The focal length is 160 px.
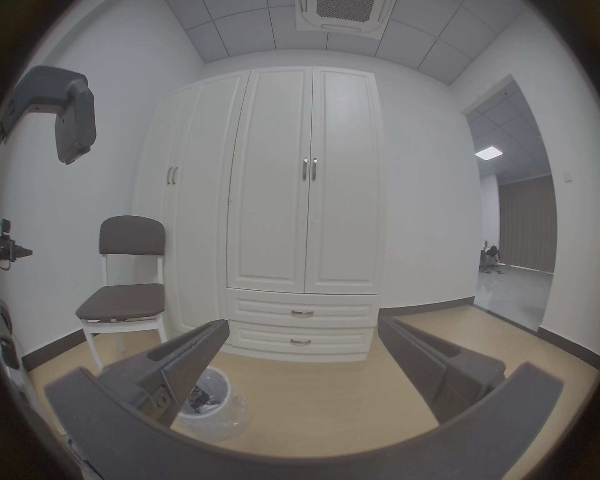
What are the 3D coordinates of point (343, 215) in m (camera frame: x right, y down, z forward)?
(0.208, -0.120, 0.750)

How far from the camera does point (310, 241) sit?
2.502 feet

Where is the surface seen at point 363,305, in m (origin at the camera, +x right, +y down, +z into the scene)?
(0.321, 0.332, 0.760)

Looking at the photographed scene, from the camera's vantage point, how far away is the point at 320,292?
0.77m

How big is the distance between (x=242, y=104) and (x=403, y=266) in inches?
67.28

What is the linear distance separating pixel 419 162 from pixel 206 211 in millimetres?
1764

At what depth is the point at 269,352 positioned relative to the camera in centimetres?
80.7

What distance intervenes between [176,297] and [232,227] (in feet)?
1.89

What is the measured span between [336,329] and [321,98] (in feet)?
4.10

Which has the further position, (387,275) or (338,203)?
(387,275)

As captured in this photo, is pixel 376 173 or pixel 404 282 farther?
pixel 404 282

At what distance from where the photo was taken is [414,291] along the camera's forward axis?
1299mm

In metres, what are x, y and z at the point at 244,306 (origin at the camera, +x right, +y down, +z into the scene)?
(-0.288, 0.339, 0.778)

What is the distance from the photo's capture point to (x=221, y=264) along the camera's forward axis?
77.8 cm

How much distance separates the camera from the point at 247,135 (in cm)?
73.8

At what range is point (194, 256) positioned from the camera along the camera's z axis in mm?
781

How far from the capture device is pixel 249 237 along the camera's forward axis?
2.521 feet

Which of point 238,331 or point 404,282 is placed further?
point 404,282

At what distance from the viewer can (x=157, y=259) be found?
731 mm

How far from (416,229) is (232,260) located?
1480 mm

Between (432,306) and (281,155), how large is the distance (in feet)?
6.25
